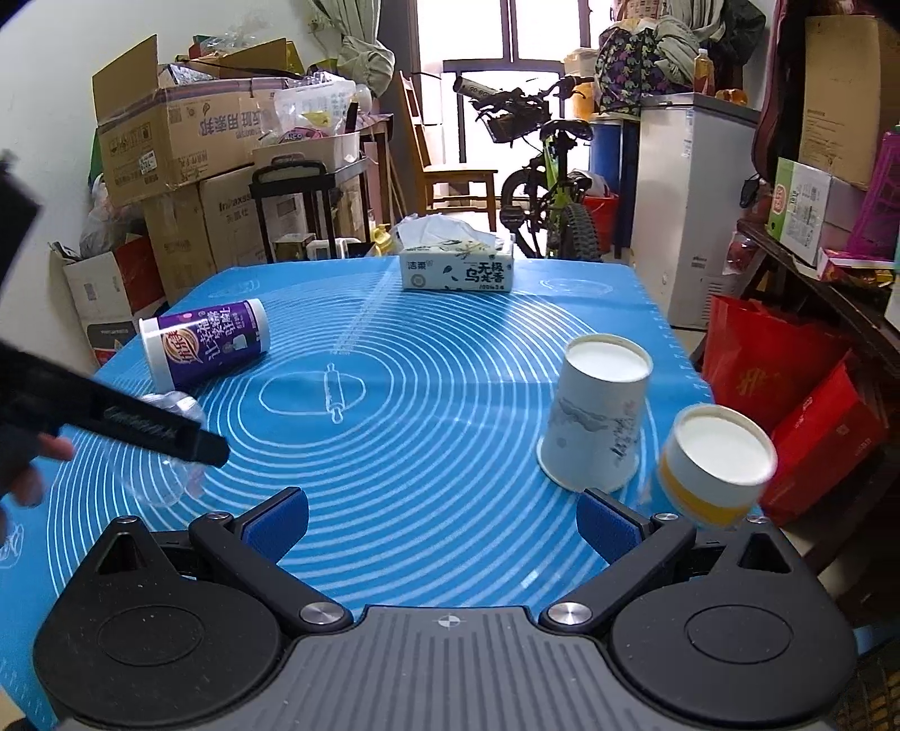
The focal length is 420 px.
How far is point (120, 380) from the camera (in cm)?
38.3
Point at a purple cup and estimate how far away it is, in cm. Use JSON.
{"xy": [192, 346], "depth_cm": 33.0}
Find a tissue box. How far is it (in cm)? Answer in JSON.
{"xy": [426, 270], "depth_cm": 49.2}
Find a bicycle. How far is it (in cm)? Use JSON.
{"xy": [511, 115], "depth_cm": 126.0}
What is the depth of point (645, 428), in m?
0.292
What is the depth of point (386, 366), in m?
0.375
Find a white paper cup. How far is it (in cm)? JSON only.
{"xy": [589, 442], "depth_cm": 23.0}
